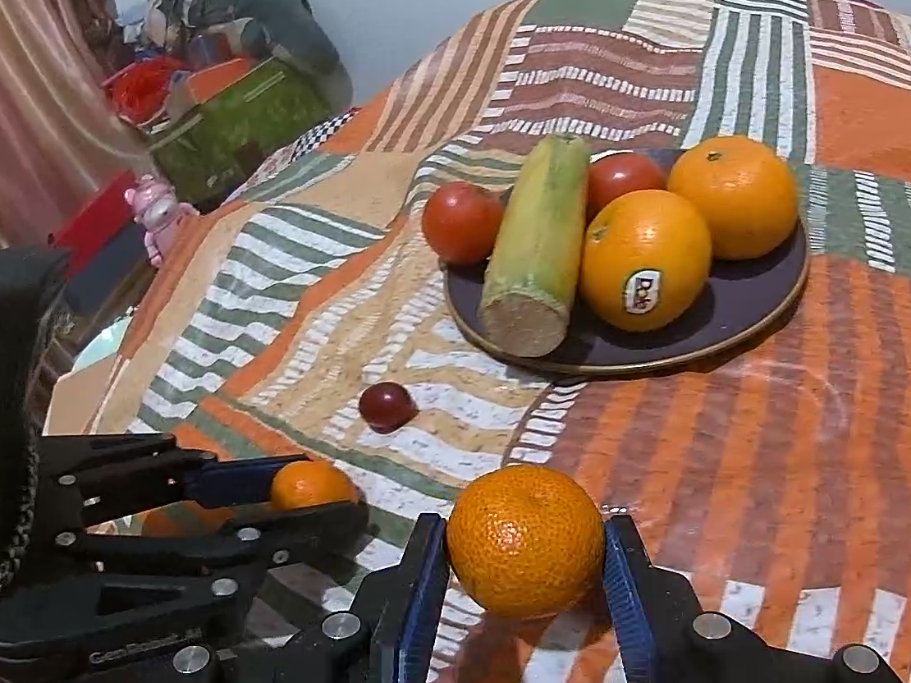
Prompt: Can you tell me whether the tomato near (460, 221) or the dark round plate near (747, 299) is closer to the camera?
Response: dark round plate

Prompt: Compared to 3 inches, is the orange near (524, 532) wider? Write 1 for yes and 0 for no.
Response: 0

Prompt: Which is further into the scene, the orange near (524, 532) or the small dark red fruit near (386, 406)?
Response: small dark red fruit

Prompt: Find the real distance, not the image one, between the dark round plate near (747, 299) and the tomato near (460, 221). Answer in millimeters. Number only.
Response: 145

